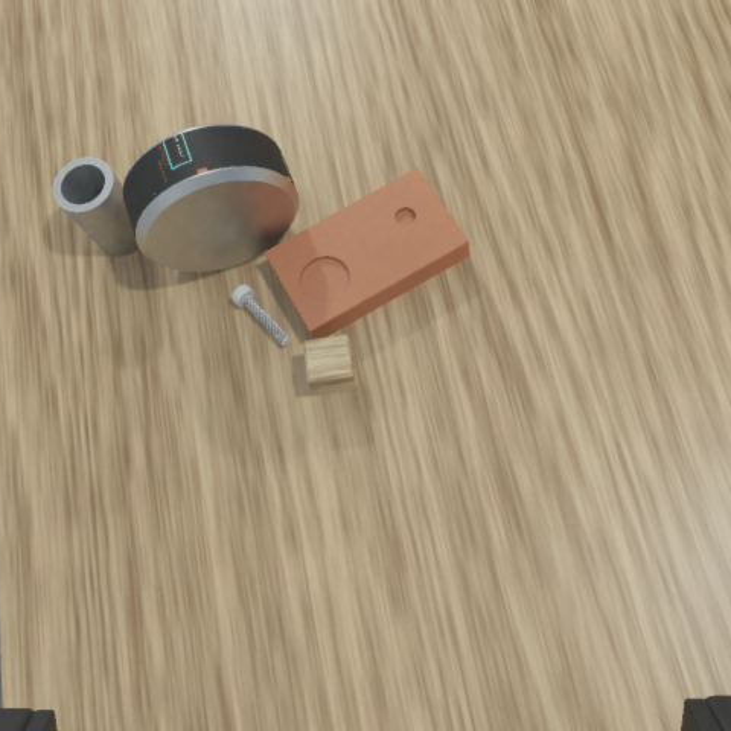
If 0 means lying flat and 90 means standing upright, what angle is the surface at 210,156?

Around 15 deg

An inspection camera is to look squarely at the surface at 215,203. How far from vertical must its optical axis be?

Around 90 deg

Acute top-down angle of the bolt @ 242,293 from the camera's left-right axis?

Around 48 deg

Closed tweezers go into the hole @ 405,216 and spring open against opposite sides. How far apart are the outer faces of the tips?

Around 1.1 centimetres

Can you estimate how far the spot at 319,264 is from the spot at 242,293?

Around 4.4 centimetres

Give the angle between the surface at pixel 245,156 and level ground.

Around 38 deg

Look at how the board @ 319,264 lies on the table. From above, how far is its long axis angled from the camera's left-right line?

Around 29 deg

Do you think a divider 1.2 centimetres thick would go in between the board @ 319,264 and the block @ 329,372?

No

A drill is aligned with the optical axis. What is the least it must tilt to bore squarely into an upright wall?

Around 69 deg

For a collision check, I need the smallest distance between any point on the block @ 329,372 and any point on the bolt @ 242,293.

Around 1.3 centimetres

